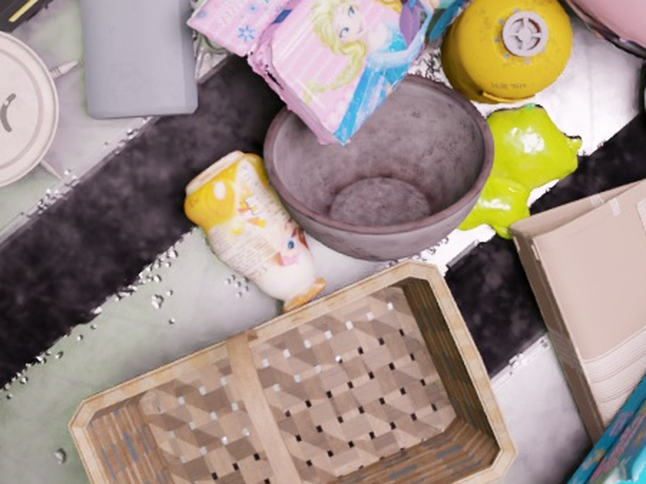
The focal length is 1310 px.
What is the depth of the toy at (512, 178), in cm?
88.7
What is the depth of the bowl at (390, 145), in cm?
84.9
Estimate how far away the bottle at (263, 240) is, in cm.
86.6
